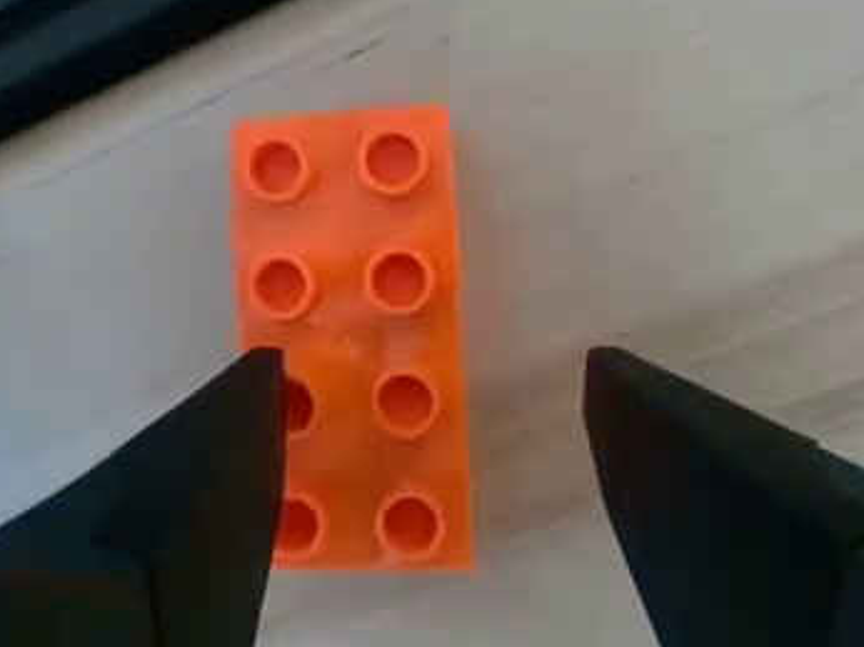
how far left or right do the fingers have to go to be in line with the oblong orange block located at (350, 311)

left by 1.4 cm

